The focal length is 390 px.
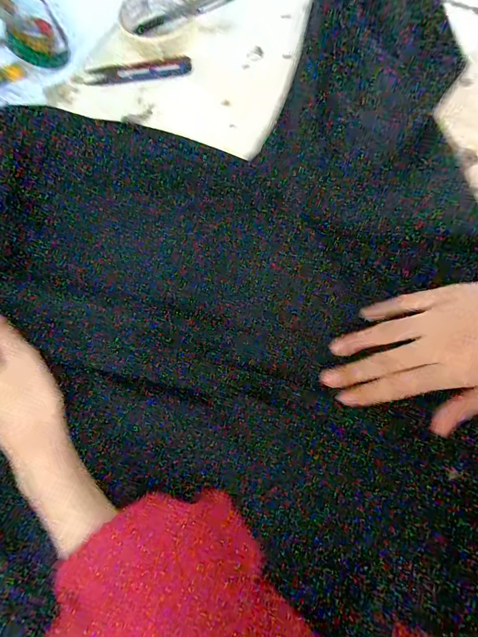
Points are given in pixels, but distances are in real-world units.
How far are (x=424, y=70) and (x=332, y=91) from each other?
3.81 inches

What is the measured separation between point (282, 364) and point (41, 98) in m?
0.387

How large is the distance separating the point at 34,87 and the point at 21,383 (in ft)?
1.122

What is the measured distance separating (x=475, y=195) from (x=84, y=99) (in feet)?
1.339

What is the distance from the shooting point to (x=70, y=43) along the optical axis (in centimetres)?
42.3

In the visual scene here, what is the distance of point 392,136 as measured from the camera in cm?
38.3

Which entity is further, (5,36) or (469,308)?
(5,36)

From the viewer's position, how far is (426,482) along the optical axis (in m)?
0.304

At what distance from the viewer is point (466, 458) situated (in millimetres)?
298

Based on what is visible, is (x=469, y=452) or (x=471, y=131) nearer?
(x=469, y=452)

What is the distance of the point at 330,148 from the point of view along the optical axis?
0.386m

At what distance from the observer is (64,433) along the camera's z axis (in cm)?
27.1

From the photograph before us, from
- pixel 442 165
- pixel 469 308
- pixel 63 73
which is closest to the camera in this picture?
pixel 469 308

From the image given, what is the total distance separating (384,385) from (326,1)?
35.0cm

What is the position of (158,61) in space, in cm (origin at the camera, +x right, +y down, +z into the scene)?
(-8.8, -27.7, 41.7)

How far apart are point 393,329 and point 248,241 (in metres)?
0.168

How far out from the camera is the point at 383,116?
0.383 meters

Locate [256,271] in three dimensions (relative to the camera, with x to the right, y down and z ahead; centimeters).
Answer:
(1.6, -4.7, 39.4)

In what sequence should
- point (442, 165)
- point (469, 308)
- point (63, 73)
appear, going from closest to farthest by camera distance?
point (469, 308) < point (442, 165) < point (63, 73)

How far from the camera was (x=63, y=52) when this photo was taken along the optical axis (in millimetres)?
423

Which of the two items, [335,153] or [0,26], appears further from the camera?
[0,26]

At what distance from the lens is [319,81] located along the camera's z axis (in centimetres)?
37.6

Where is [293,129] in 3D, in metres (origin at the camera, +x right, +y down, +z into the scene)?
(0.053, -0.185, 0.385)
